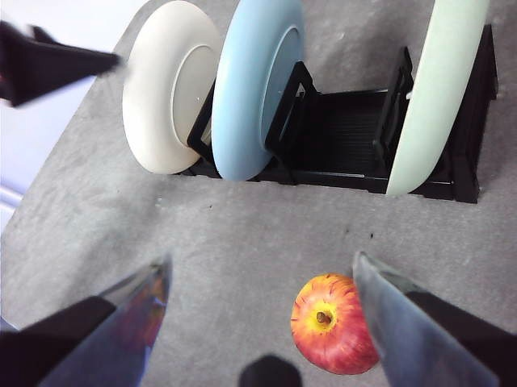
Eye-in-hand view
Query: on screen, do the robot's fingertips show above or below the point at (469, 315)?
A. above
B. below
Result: A
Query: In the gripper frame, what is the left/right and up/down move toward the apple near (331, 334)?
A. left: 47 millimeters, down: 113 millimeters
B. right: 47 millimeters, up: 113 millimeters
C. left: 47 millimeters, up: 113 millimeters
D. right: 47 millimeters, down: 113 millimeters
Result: D
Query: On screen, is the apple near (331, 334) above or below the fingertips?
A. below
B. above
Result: A
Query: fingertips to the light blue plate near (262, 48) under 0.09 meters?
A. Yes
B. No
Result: B
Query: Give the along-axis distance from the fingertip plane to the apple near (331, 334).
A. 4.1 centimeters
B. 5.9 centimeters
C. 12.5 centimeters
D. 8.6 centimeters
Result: D
